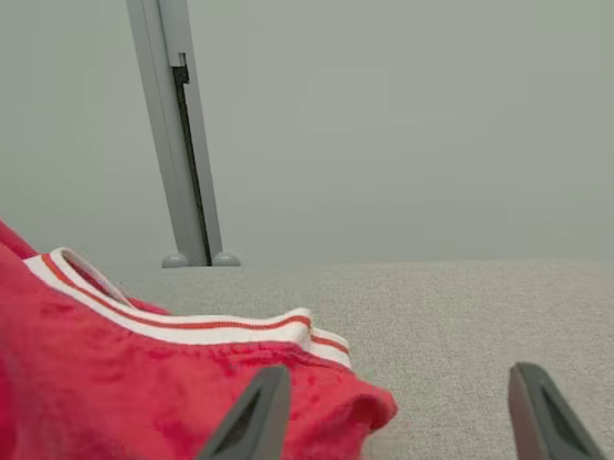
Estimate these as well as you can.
**Please determine how far apart the jersey at x=17, y=376 and the point at x=269, y=350 are.
1) 18.3 centimeters
2) 8.5 centimeters**
2) 8.5 centimeters

**How far from the camera would you say the jersey at x=17, y=376 is?
1) 33.1 centimeters
2) 19.5 centimeters**
2) 19.5 centimeters

**Relative to the camera, is the point at x=232, y=160 farther off than the point at x=110, y=369?
1) Yes
2) No**
1) Yes

**What's the distance to the point at x=475, y=453 from the camera position?
1) 24.4 centimeters
2) 73.1 centimeters
3) 50.7 centimeters
4) 35.2 centimeters**
1) 24.4 centimeters

**In the actual world, the point at x=425, y=272 is how far from the point at x=313, y=3?
1) 39.6 centimeters
2) 19.4 centimeters
3) 80.7 centimeters
4) 9.5 centimeters**
1) 39.6 centimeters

**Depth check: is the point at x=269, y=350 in front of the point at x=313, y=3 from the camera's point of view?
1) No
2) Yes**
2) Yes

